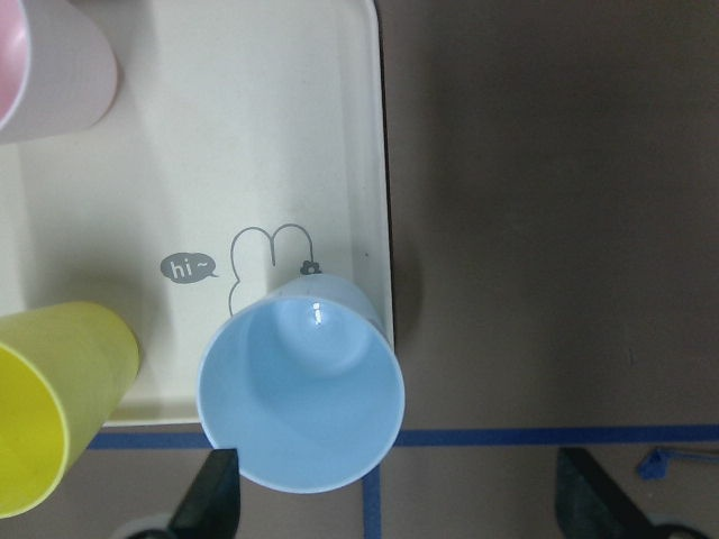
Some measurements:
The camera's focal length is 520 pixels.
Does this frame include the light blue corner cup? yes
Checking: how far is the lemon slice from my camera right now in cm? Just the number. not visible
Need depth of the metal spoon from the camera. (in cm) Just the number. not in the image
